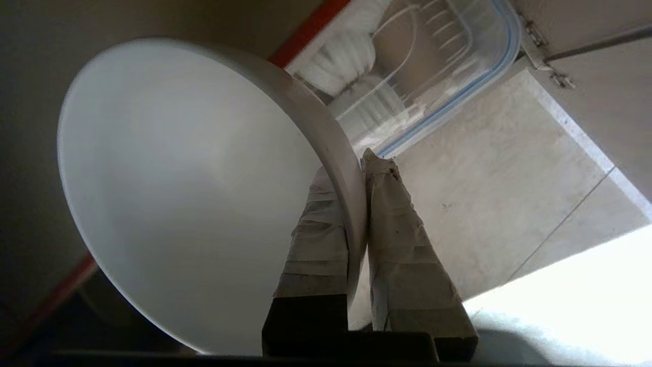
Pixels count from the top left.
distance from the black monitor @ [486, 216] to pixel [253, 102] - black monitor not found
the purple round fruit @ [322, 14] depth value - no purple round fruit visible
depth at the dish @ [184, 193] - 16.0 cm
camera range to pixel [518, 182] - 60.8 cm
